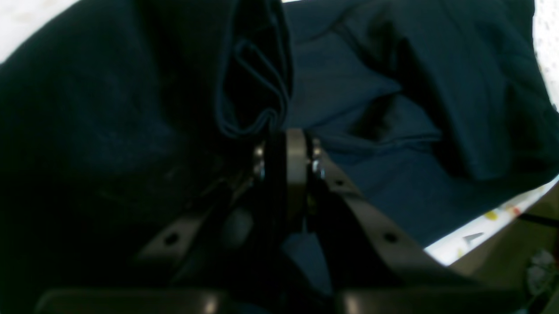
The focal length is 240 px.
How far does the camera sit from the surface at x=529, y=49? ~220 millimeters
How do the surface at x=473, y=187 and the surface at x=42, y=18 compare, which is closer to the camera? The surface at x=42, y=18
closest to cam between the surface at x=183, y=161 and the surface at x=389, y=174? The surface at x=183, y=161
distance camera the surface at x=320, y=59 ~181 millimeters
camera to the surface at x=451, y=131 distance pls ~190 millimeters
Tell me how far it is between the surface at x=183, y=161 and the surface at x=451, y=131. ~202 millimeters
